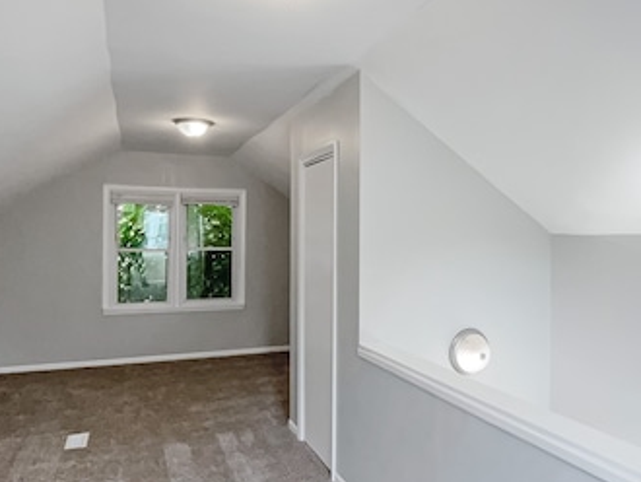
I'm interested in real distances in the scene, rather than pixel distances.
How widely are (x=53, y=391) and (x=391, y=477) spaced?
3688mm

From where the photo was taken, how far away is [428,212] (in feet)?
9.76

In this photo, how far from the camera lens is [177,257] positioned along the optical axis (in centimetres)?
629

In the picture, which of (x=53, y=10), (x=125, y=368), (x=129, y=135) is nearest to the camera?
(x=53, y=10)

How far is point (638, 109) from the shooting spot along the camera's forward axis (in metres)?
1.90

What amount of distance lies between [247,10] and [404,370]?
1.55 meters

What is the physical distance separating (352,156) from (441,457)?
1.53 meters

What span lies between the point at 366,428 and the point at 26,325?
4.31m

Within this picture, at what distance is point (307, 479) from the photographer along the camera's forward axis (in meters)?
3.19

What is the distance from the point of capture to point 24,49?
2.27 meters

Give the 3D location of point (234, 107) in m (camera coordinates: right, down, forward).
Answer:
(-0.55, -0.86, 3.80)

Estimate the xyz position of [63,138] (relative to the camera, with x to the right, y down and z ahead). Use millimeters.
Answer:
(-1707, -675, 3997)

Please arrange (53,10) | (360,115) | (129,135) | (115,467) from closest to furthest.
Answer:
(53,10), (360,115), (115,467), (129,135)

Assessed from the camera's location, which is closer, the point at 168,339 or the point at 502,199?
the point at 502,199

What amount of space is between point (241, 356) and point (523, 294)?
12.5 feet

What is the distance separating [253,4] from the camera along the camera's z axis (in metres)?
2.19

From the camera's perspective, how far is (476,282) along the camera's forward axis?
3.09 m

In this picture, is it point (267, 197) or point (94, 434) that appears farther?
point (267, 197)

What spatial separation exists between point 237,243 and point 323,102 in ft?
11.1

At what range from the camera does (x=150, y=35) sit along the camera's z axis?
2530mm

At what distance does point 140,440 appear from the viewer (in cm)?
387

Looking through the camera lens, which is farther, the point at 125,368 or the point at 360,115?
the point at 125,368

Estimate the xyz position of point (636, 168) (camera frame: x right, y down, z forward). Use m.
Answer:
(1.27, -0.29, 2.21)
